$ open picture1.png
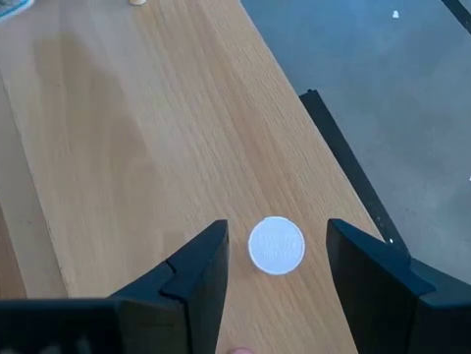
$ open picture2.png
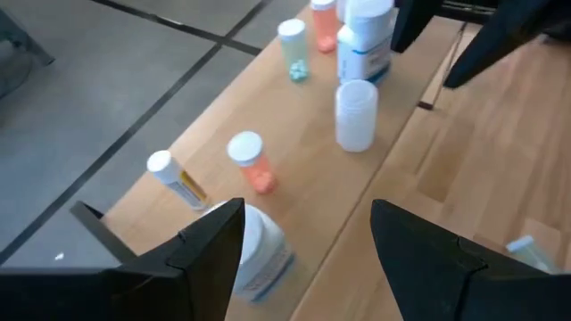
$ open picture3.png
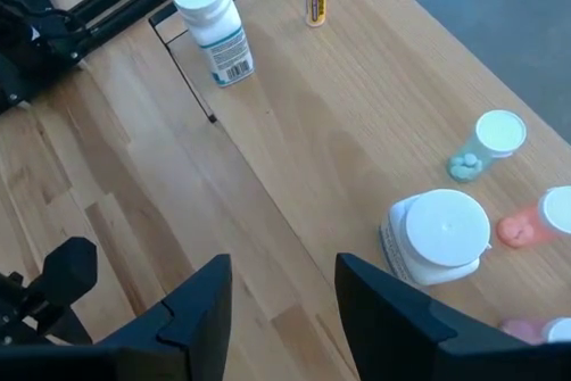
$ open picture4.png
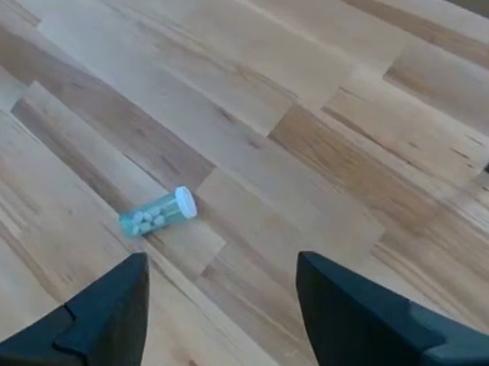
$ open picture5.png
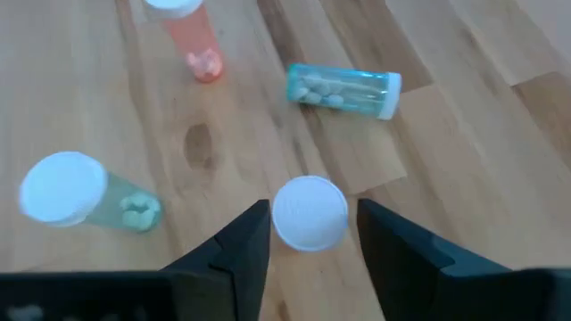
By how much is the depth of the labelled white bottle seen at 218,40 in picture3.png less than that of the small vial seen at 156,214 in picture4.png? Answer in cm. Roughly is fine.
7 centimetres

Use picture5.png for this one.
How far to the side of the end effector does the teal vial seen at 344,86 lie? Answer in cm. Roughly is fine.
right by 2 centimetres

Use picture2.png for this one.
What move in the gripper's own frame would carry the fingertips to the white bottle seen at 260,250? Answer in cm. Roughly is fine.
left by 3 centimetres, down by 4 centimetres, forward by 3 centimetres

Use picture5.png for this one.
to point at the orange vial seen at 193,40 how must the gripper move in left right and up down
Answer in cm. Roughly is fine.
left by 6 centimetres, up by 6 centimetres

